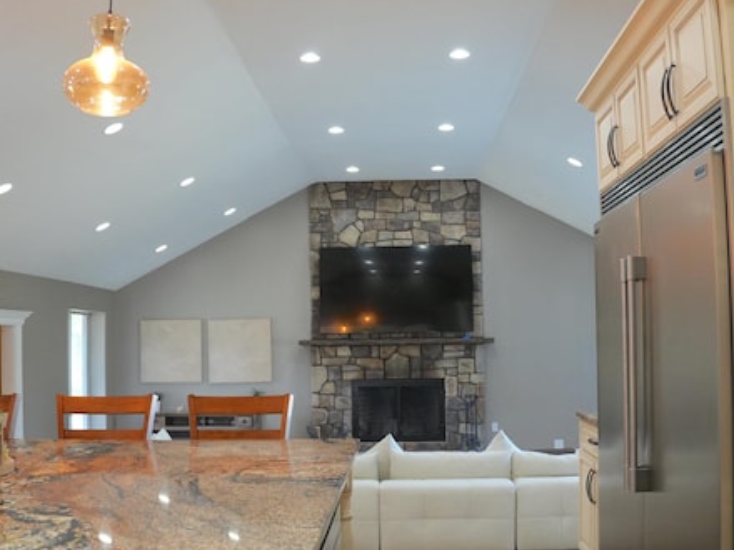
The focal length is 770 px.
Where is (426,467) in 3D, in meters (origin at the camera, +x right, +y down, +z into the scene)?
(0.38, 1.24, 4.90)

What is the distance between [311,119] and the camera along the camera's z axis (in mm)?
7048

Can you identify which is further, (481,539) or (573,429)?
(573,429)

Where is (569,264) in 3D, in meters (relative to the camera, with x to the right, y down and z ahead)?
(2.60, -0.14, 9.81)

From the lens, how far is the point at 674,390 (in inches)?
96.3

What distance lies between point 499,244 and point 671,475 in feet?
24.7

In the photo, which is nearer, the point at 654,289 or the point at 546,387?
the point at 654,289

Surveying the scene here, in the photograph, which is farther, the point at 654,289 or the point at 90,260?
the point at 90,260

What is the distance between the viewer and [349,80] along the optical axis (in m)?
5.97

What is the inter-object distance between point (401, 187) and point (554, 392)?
10.8 ft

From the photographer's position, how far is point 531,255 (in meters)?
9.87

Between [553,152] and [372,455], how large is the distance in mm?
3570

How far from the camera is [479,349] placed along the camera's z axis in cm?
975

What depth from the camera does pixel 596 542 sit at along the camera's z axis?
3.85 metres

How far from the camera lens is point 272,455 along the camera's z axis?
2.60m

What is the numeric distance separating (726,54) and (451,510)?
335 centimetres

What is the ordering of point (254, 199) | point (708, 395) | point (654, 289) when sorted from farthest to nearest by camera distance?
point (254, 199)
point (654, 289)
point (708, 395)

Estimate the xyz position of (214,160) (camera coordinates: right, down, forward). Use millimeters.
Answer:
(-1460, -1093, 7355)

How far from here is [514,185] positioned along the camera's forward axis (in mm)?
9256

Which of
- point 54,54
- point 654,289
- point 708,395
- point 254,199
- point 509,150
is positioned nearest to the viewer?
point 708,395

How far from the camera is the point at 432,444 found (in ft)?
31.6

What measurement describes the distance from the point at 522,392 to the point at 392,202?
296 centimetres

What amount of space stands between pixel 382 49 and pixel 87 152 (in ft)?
7.66
